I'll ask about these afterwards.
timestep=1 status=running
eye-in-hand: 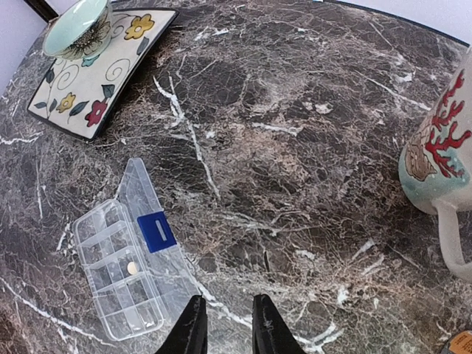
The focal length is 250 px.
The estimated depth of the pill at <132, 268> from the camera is 8.4 inches.
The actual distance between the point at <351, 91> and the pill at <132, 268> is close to 10.5 inches.
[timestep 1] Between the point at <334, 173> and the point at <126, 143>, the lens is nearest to the point at <334, 173>.
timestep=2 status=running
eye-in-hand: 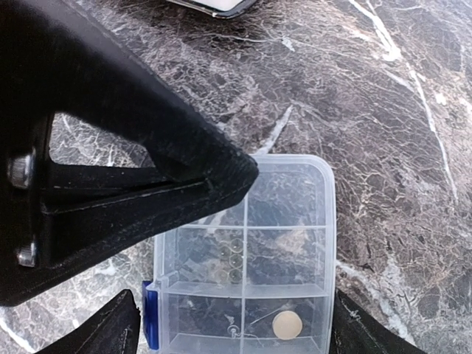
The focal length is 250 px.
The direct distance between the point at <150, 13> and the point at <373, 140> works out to 6.1 inches.
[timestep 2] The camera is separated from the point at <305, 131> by 4.4 inches.
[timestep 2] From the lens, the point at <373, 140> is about 4.3 inches away.
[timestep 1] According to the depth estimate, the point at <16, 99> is 14.4 inches from the camera.
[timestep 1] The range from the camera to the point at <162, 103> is 10.3 inches.
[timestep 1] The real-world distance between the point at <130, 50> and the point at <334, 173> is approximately 11.4 inches.
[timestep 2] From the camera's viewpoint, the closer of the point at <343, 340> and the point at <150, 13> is the point at <343, 340>.
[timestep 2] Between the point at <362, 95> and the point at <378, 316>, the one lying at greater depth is the point at <362, 95>.
